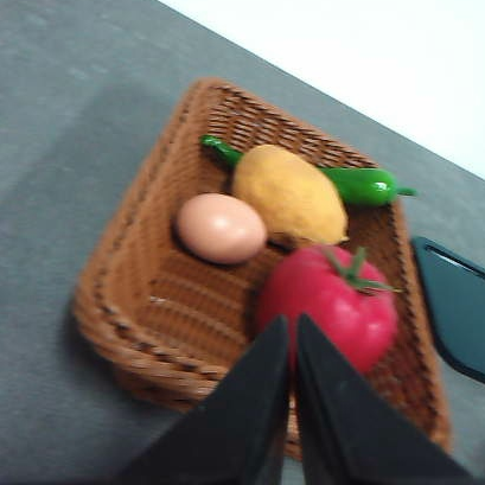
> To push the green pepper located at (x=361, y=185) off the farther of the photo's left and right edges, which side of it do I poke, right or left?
right
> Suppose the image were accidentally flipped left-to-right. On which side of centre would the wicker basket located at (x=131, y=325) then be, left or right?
right
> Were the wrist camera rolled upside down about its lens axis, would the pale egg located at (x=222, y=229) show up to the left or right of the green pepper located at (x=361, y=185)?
right
